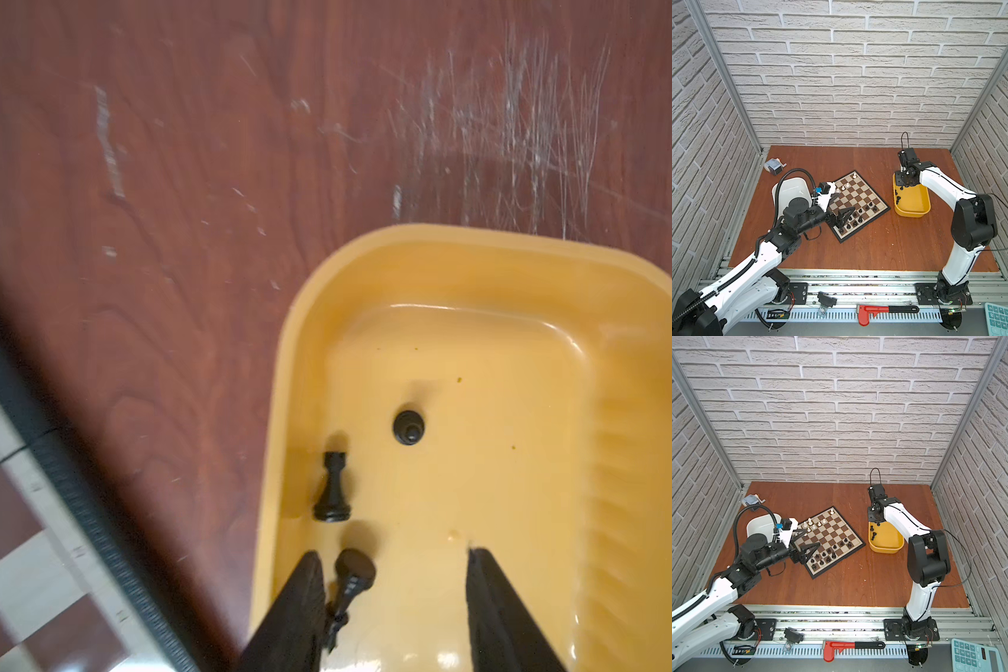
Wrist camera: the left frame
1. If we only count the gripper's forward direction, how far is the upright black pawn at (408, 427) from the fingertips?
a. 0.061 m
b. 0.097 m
b
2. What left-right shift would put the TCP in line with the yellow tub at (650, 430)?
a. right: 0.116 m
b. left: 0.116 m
a
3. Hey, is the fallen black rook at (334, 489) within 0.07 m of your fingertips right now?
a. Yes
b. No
b
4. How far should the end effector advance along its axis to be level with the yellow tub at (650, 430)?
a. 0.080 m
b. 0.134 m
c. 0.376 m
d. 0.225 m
a
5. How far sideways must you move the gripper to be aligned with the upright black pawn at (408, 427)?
Right: 0.009 m.
